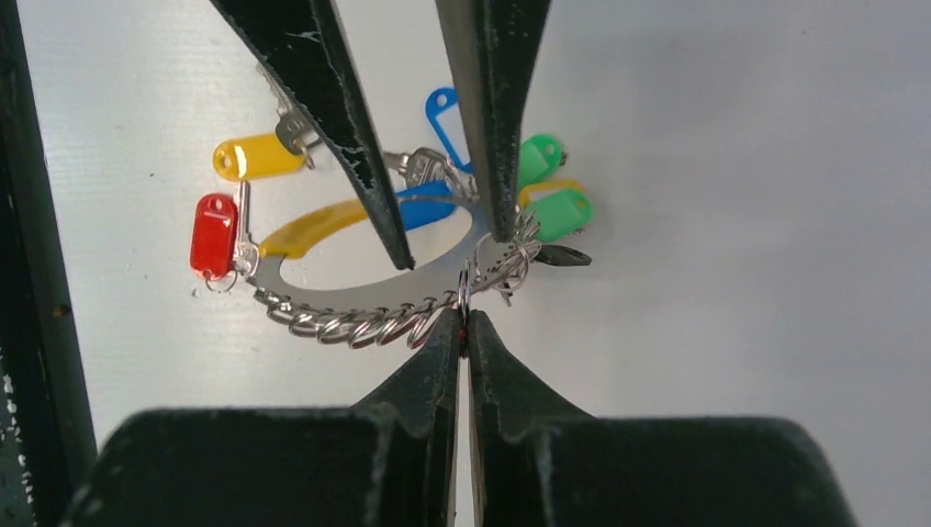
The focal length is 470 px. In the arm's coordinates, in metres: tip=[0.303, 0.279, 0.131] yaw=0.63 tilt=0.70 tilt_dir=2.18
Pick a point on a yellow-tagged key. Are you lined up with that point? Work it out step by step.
Yellow-tagged key: pixel (250, 158)
Going straight down, the gripper lands at: (460, 252)
Offset right in the image ≈ -0.111 m
Offset up in the image ≈ 0.053 m
Image right, in the arm's axes = (cos(yaw), sin(yaw)) = (cos(0.63), sin(0.63)) = (0.808, 0.589)
Image up, in the arm's axes = (-sin(yaw), cos(yaw)) = (-0.589, 0.808)
Move = offset right · image right + offset up · image up = -0.111 · (0.808, 0.589) + 0.053 · (-0.589, 0.808) = (-0.121, -0.023) m
Target = tip + move = (0.303, 0.279) + (-0.121, -0.023) = (0.182, 0.256) m
Distance to move = √((-0.121)² + (-0.023)²) = 0.123 m
Lined up (within 0.02 m)? 0.123 ≥ 0.02, so no
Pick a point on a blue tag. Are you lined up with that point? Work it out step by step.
Blue tag: pixel (444, 115)
Going straight down, the gripper lands at: (460, 252)
Offset right in the image ≈ -0.008 m
Offset up in the image ≈ 0.075 m
Image right, in the arm's axes = (cos(yaw), sin(yaw)) = (cos(0.63), sin(0.63)) = (0.808, 0.589)
Image up, in the arm's axes = (-sin(yaw), cos(yaw)) = (-0.589, 0.808)
Move = offset right · image right + offset up · image up = -0.008 · (0.808, 0.589) + 0.075 · (-0.589, 0.808) = (-0.051, 0.056) m
Target = tip + move = (0.303, 0.279) + (-0.051, 0.056) = (0.252, 0.335) m
Distance to move = √((-0.051)² + 0.056²) = 0.076 m
Lined up (within 0.02 m)? 0.076 ≥ 0.02, so no
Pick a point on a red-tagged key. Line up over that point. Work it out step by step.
Red-tagged key: pixel (217, 213)
Going straight down, the gripper lands at: (460, 252)
Offset right in the image ≈ -0.133 m
Offset up in the image ≈ 0.024 m
Image right, in the arm's axes = (cos(yaw), sin(yaw)) = (cos(0.63), sin(0.63)) = (0.808, 0.589)
Image up, in the arm's axes = (-sin(yaw), cos(yaw)) = (-0.589, 0.808)
Move = offset right · image right + offset up · image up = -0.133 · (0.808, 0.589) + 0.024 · (-0.589, 0.808) = (-0.122, -0.059) m
Target = tip + move = (0.303, 0.279) + (-0.122, -0.059) = (0.181, 0.220) m
Distance to move = √((-0.122)² + (-0.059)²) = 0.136 m
Lined up to begin with (within 0.02 m)? 0.136 ≥ 0.02, so no
